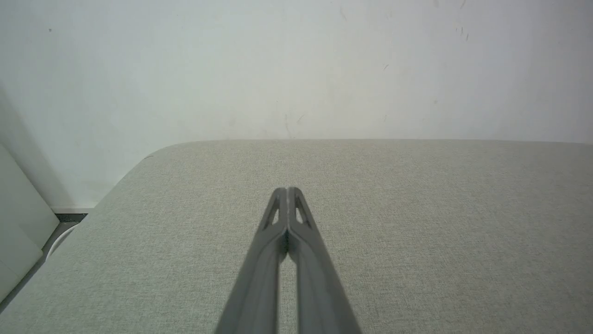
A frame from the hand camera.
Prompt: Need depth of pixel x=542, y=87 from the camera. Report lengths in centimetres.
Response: 57 cm.

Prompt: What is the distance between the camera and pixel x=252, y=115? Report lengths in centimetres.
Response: 61 cm.

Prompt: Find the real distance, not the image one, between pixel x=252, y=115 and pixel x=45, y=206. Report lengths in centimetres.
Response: 80 cm.

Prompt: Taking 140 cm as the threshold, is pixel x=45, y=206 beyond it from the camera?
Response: Nope.

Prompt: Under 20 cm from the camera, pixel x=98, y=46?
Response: Nope.

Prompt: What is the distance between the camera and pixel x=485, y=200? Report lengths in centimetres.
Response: 29 cm.

